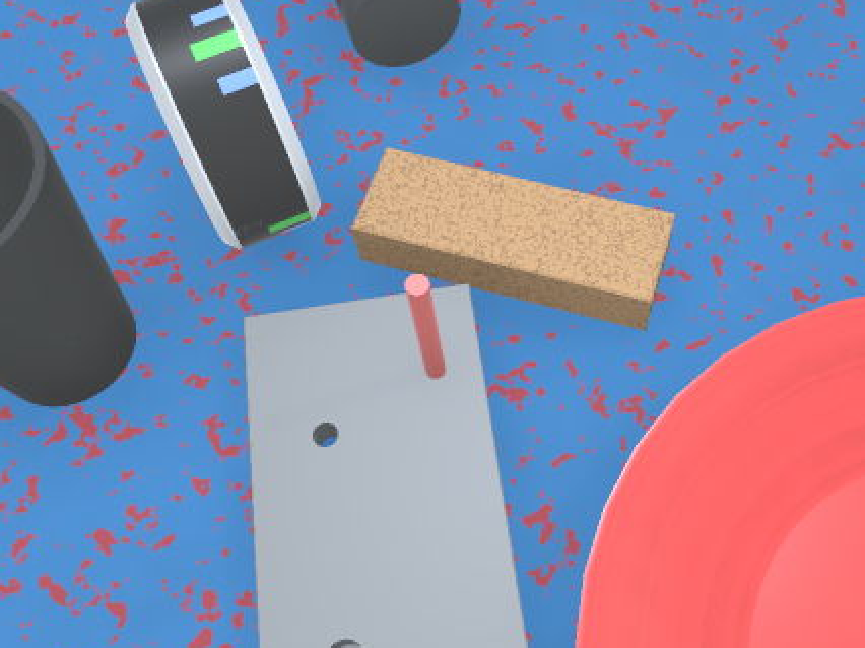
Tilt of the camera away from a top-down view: 28°
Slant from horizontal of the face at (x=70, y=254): 84°
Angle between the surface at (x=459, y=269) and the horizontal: 90°
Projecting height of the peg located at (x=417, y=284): 5.5 cm
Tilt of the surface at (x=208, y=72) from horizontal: 24°
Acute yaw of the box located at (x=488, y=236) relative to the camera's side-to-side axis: 19°
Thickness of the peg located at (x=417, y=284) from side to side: 0.7 cm
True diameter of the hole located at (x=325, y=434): 0.8 cm
